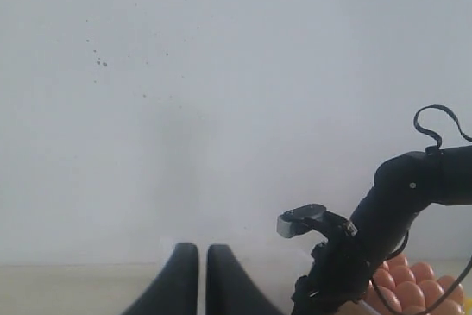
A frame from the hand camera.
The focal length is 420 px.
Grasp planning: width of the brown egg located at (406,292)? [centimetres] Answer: Approx. 2.9 cm
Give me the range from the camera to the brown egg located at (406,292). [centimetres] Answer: Approx. 52.4 cm
